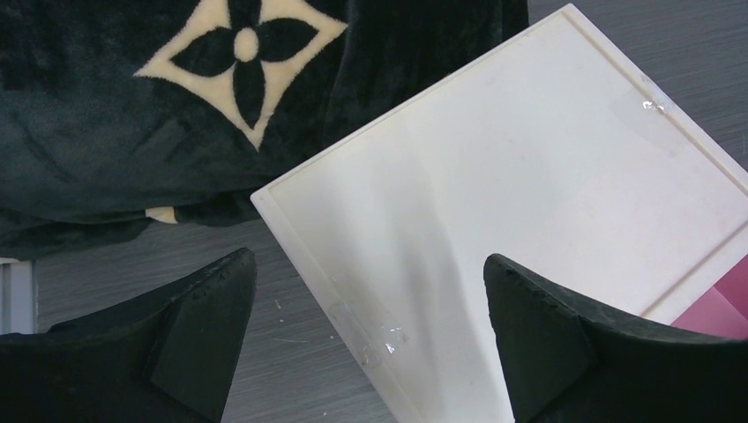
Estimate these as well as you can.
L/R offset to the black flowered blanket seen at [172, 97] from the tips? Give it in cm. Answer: From here, 15.1 cm to the left.
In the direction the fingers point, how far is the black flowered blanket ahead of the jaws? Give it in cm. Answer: 17.1 cm.
